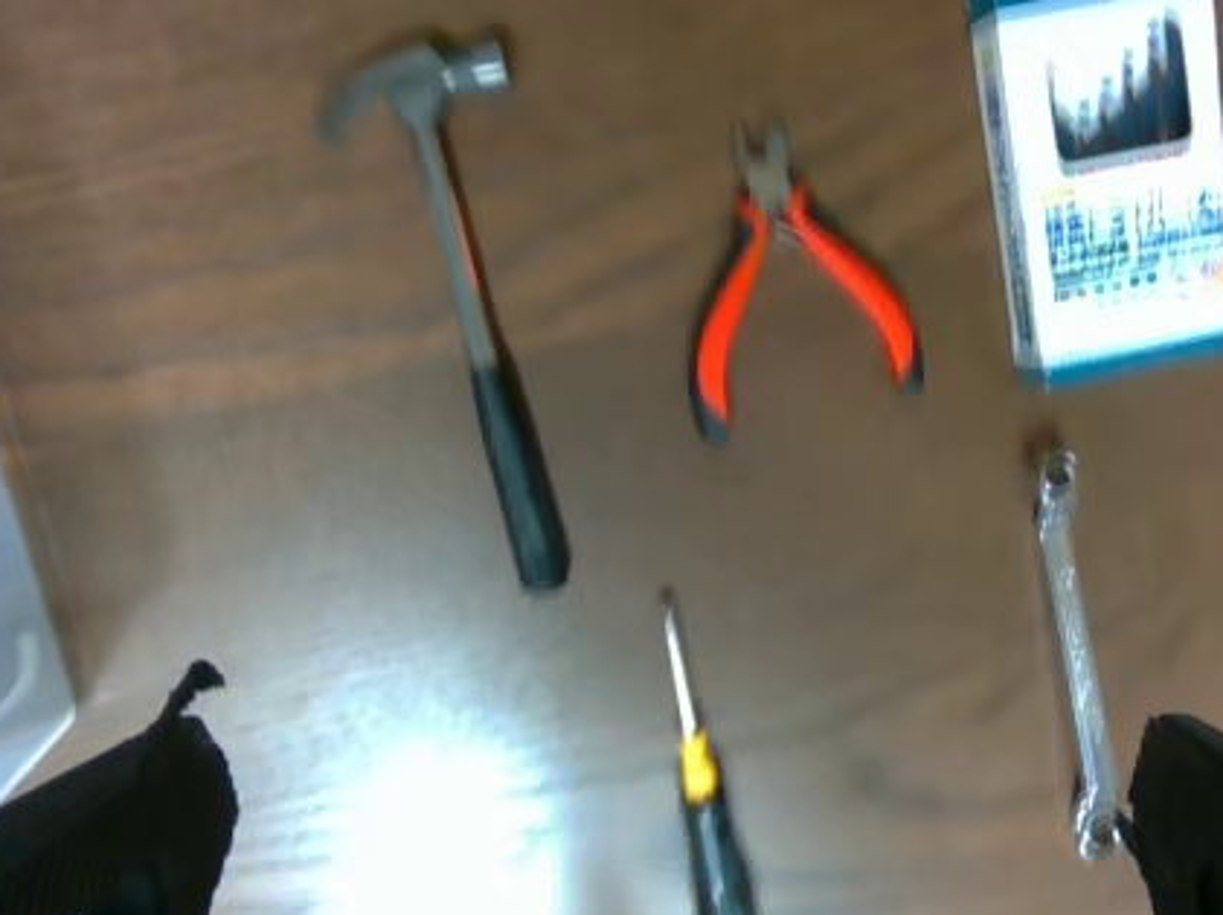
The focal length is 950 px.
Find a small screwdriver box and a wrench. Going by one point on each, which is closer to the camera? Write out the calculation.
Small screwdriver box: pixel (1090, 7), depth ≈ 30.7 cm
Wrench: pixel (1096, 771), depth ≈ 36.5 cm
Comparison: 30.7 < 36.5
Closer: small screwdriver box
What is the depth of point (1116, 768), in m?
0.373
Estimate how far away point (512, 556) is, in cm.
33.0
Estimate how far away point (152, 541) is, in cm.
31.9
